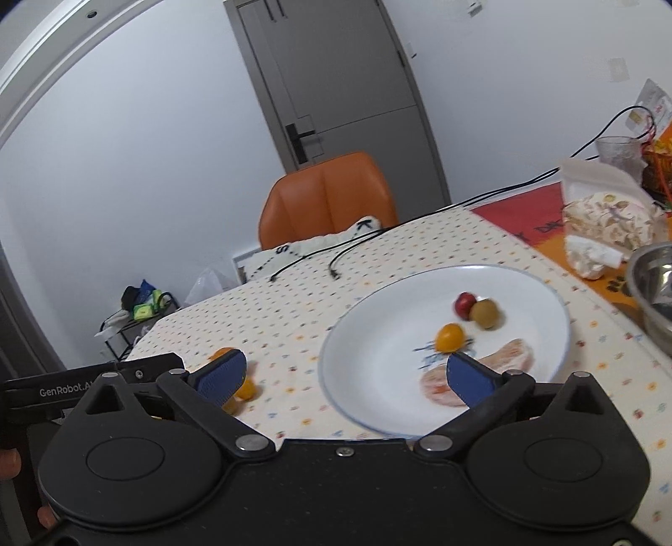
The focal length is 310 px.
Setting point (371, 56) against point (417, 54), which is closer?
point (417, 54)

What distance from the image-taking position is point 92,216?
160.9 cm

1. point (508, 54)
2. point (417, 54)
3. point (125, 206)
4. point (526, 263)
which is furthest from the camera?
point (125, 206)

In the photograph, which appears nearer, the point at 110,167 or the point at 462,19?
the point at 462,19

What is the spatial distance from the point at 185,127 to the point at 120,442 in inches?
76.98

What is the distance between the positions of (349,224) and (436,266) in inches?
23.82

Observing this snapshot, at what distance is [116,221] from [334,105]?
5.159ft

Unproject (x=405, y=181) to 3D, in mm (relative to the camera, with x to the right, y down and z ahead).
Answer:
(352, -570, 1783)

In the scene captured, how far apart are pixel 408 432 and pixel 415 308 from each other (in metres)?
0.163

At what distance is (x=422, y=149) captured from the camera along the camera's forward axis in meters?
1.719

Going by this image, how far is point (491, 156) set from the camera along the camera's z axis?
1.175m

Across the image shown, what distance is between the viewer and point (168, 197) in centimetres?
166.0

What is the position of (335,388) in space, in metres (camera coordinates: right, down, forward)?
(-0.008, 0.085, 0.231)

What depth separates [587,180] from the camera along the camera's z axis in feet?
0.928

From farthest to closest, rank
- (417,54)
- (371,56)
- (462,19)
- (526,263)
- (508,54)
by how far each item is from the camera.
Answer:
(371,56), (417,54), (462,19), (508,54), (526,263)

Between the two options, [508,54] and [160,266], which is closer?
[508,54]

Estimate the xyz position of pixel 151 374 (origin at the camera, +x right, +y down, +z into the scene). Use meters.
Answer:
(-0.126, 0.063, 0.169)

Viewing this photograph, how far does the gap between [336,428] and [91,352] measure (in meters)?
2.832

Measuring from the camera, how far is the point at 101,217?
1.623 metres

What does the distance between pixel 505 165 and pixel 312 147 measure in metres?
1.039

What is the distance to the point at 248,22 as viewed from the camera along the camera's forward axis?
1303 mm

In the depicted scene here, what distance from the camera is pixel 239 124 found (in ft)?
5.127

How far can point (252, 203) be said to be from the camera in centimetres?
174.6
